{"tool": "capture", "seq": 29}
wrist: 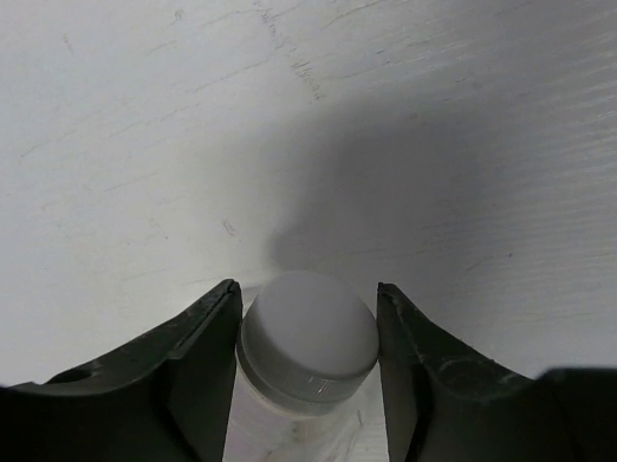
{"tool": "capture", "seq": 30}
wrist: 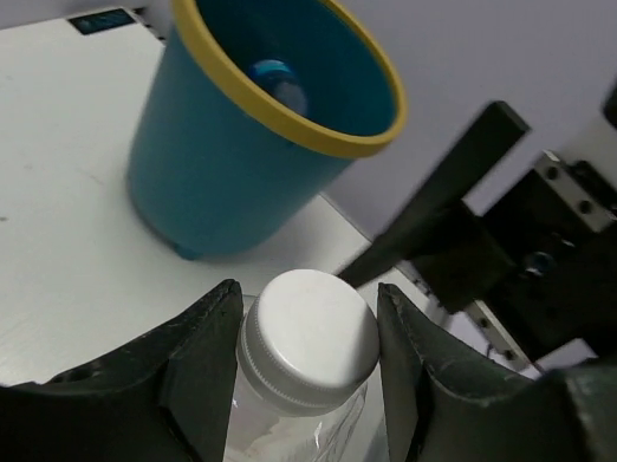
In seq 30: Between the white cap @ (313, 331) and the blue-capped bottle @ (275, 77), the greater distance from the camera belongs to the blue-capped bottle.
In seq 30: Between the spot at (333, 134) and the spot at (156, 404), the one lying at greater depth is the spot at (333, 134).
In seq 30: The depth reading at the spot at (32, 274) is forty-seven centimetres.
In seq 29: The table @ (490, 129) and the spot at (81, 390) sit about eleven centimetres from each other.
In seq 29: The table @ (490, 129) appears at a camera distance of thirteen centimetres.
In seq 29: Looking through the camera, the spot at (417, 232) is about fifteen centimetres away.
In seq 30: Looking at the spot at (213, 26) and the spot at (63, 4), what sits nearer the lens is the spot at (213, 26).
